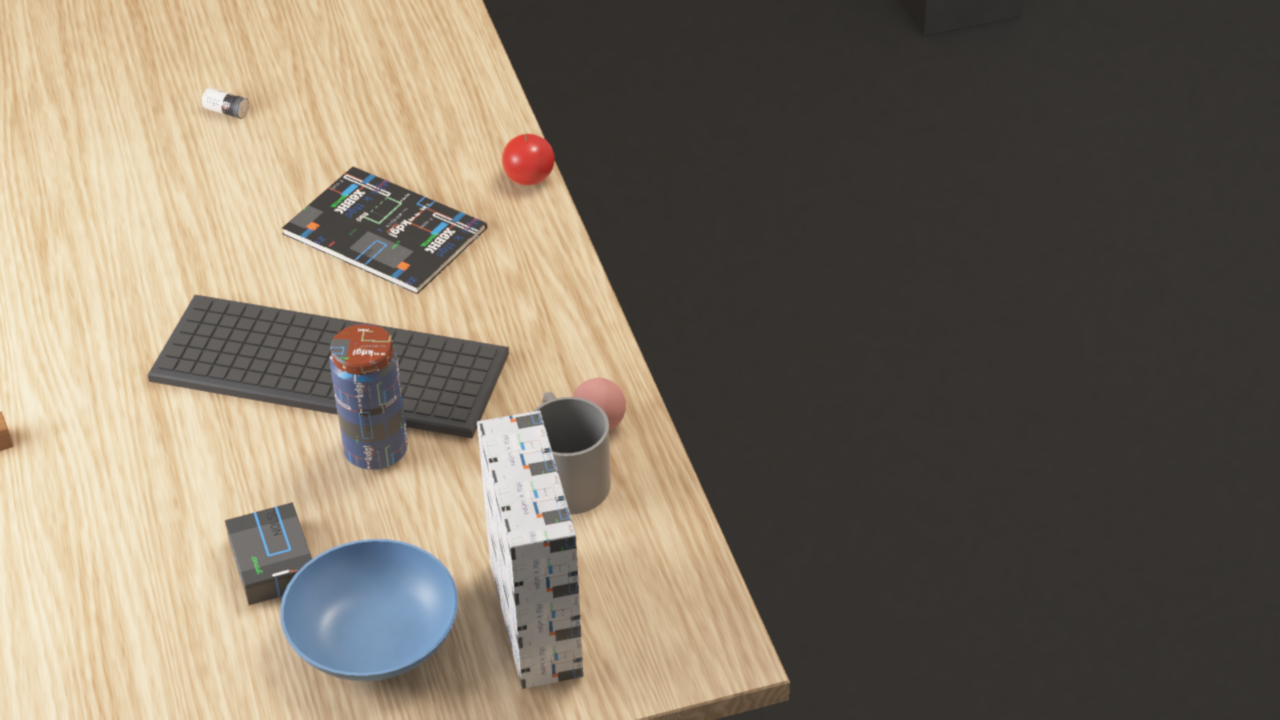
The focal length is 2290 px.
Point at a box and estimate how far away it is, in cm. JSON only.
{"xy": [267, 550], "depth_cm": 220.9}
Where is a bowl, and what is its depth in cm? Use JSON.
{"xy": [369, 609], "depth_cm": 218.7}
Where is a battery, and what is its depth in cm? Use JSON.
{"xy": [225, 103], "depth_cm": 273.3}
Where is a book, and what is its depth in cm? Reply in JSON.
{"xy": [384, 229], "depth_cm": 258.1}
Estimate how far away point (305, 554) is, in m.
2.21
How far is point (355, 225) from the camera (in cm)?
258.7
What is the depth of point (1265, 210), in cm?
361.8
